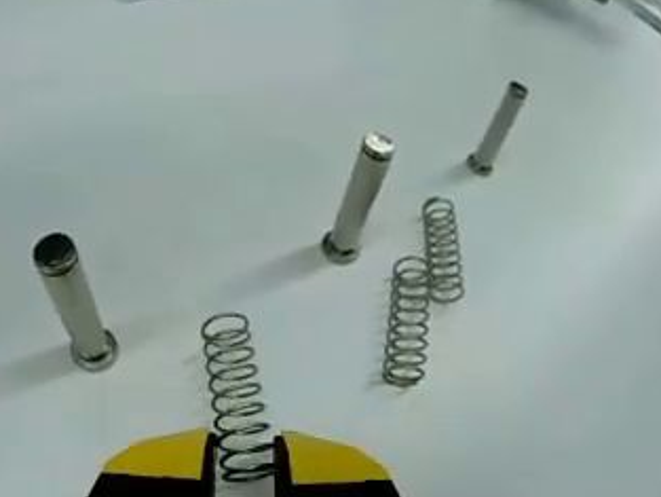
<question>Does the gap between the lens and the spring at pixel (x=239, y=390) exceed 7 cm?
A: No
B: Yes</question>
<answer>B: Yes</answer>
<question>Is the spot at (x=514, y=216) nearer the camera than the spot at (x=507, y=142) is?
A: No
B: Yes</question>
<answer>B: Yes</answer>
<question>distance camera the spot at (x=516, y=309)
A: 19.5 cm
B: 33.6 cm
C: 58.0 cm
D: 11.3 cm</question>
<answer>A: 19.5 cm</answer>
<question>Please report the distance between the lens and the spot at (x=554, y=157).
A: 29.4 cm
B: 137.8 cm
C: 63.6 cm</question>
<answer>A: 29.4 cm</answer>
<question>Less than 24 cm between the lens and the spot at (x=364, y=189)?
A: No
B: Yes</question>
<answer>B: Yes</answer>
